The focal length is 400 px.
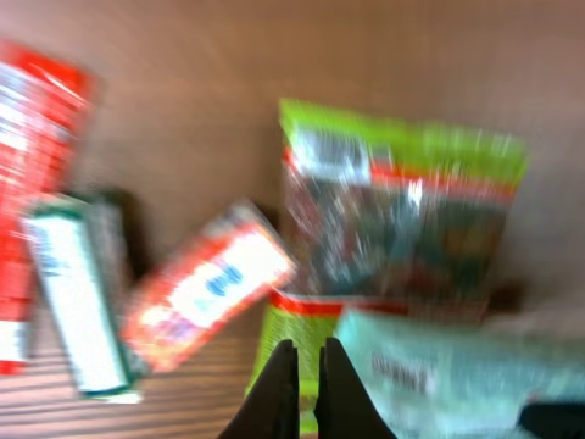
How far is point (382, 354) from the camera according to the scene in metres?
0.188

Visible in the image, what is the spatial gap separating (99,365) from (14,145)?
10.7 cm

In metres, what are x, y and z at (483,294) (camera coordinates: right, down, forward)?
(0.118, 0.046, 0.237)

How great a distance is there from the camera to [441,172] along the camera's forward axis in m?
0.213

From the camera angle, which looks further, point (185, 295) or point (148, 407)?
point (148, 407)

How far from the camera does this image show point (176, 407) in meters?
0.232

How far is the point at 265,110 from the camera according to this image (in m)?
0.205

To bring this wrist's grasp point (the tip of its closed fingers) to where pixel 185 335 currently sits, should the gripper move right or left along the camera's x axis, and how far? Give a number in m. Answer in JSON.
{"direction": "left", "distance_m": 0.049}

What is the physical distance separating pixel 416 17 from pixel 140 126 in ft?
0.502

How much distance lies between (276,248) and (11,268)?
13.1cm

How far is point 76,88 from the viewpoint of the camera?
0.187 meters

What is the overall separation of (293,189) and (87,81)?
4.30 inches

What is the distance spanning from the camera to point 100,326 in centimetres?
18.0

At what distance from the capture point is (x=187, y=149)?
203mm

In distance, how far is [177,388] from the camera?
229 millimetres

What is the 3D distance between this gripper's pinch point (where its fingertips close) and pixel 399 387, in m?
0.105

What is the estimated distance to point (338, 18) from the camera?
0.200 m

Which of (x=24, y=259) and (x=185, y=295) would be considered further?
(x=24, y=259)

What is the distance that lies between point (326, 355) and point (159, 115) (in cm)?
15.8

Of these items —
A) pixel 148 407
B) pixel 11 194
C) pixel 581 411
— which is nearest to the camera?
pixel 581 411

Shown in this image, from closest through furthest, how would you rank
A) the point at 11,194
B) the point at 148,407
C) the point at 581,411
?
the point at 581,411
the point at 11,194
the point at 148,407

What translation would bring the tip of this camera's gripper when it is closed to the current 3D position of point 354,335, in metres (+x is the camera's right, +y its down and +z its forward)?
(0.028, 0.026, 0.107)

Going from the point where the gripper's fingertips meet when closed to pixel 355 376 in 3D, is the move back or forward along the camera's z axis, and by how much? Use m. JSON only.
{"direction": "back", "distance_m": 0.021}

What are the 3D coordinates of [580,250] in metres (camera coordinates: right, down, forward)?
(0.192, 0.021, 0.252)

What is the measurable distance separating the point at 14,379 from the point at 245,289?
5.78 inches

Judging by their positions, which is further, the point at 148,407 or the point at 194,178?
the point at 148,407

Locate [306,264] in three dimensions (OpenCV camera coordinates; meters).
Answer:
(0.008, 0.024, 0.210)
